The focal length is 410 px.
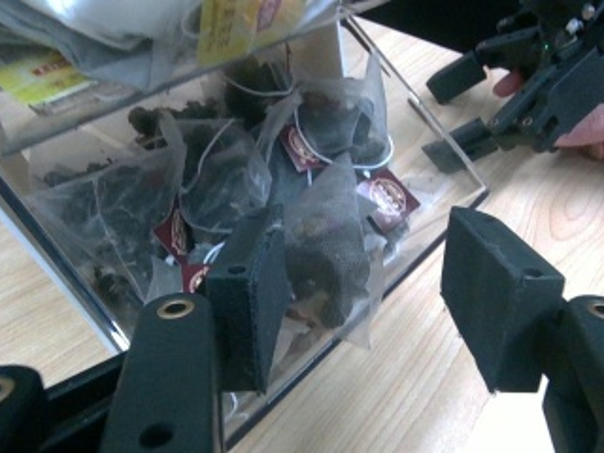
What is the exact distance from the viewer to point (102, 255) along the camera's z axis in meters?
0.13

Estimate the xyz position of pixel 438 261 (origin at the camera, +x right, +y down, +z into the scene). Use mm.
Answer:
(75, 19, 219)

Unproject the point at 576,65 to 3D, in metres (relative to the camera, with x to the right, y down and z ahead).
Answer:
(0.141, -0.083, 0.199)

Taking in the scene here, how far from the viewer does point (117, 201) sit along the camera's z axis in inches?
5.15

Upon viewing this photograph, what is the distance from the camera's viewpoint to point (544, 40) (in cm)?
22.7

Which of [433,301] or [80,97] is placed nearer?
[80,97]

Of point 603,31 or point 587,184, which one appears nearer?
point 603,31

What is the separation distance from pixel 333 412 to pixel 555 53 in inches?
8.64

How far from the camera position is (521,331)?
75mm

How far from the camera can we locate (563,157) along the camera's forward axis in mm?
271

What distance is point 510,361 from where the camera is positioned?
0.253ft

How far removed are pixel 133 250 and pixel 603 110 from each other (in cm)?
24.8

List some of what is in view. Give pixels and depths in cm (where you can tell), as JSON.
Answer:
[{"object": "clear box", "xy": [42, 142]}, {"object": "tea bags", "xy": [325, 234]}, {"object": "yellow labels", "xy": [29, 76], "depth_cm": 9.5}]

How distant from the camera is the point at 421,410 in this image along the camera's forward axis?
17.0 cm

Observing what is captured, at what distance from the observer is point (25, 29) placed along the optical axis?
87mm

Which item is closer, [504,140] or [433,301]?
[433,301]

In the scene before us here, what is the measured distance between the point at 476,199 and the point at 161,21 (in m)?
0.22

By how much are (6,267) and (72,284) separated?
4.95 inches
